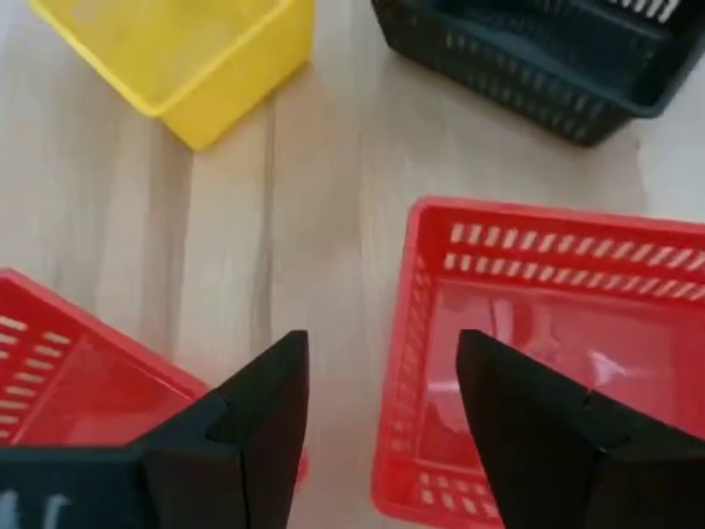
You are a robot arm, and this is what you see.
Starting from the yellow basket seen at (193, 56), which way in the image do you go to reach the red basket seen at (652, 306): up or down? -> Down
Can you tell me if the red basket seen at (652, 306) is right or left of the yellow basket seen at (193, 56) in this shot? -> Right
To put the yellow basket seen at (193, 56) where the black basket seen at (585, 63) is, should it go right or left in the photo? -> Right
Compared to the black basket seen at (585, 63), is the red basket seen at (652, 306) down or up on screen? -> Down
